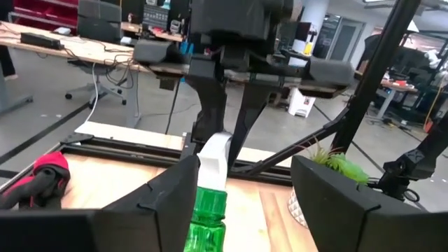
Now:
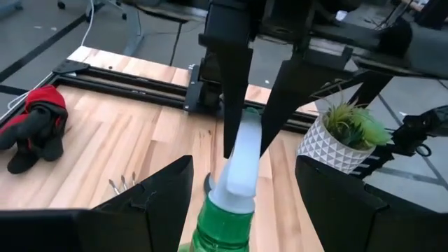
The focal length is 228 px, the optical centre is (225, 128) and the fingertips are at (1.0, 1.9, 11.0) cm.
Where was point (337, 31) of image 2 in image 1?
[270, 67]
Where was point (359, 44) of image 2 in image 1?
[286, 74]
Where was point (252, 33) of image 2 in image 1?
[220, 76]
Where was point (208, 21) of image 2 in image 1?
[190, 67]
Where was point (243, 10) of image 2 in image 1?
[210, 60]
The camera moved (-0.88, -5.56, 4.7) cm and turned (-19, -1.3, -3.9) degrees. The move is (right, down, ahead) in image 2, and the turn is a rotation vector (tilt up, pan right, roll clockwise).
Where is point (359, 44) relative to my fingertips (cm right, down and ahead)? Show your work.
In image 1: (286, 74)
Lens distortion: small
Without the rotation = (286, 74) rotated by (19, 1.3, 3.9) degrees = (308, -11)
Parallax in y = -11 - 44 = -55 px
Pixels from centre = -11 - 128 = -139 px
Depth = (focal length * move down - pixels from centre * move ahead) / parallax = (228 * (-5.56) - (-139) * 4.7) / (-55) = (-1267.68 - (-653.3)) / (-55) = -614.38 / (-55) = 11.2 cm
Right of the camera = (x - centre x) * depth / focal length = (359 - 225) * 11.2 / 228 = 6.6 cm
Down from the camera = (y - centre y) * depth / focal length = (44 - 128) * 11.2 / 228 = -4.1 cm
From the fingertips = (right, down, depth) - fingertips = (6.6, -4.1, 11.2) - (1.0, 1.9, 11.0) = (5.6, -6.0, 0.2) cm
Between the fingers? no
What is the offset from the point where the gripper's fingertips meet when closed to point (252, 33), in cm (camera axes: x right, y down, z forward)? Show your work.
In image 1: (220, 76)
Lens distortion: small
Without the rotation = (220, 76) rotated by (19, 1.3, 3.9) degrees = (232, -14)
Parallax in y = -14 - 33 = -47 px
Pixels from centre = -14 - 128 = -142 px
Depth = (focal length * move down - pixels from centre * move ahead) / parallax = (228 * (-5.56) - (-142) * 4.7) / (-47) = (-1267.68 - (-667.4)) / (-47) = -600.28 / (-47) = 12.8 cm
Right of the camera = (x - centre x) * depth / focal length = (252 - 225) * 12.8 / 228 = 1.5 cm
Down from the camera = (y - centre y) * depth / focal length = (33 - 128) * 12.8 / 228 = -5.3 cm
From the fingertips = (right, down, depth) - fingertips = (1.5, -5.3, 12.8) - (1.0, 1.9, 11.0) = (0.5, -7.2, 1.8) cm
Between the fingers? no
